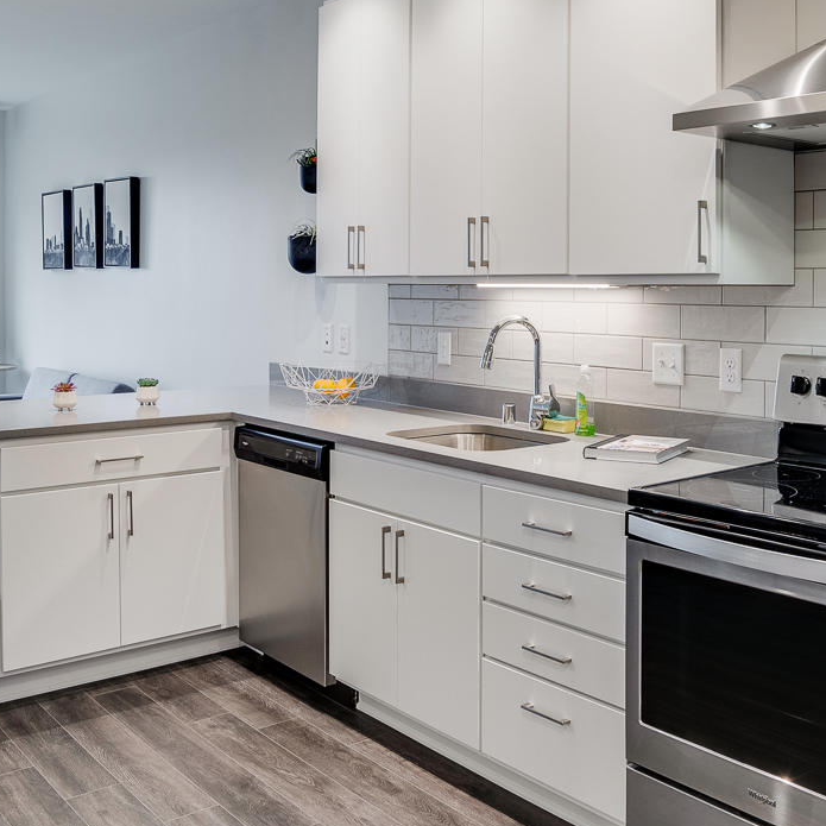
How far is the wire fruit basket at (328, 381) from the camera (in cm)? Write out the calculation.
Opposite edges: (280, 370), (378, 380)
Physical size ≈ 37.5 cm
Size in pixels = √((378 − 280)² + (380 − 370)²) = 99 px
Focal length ≈ 1100 px
Distance from the camera = focal length × physical size / size in pixels = 1100 × 37.5 / 99 = 416.7 cm
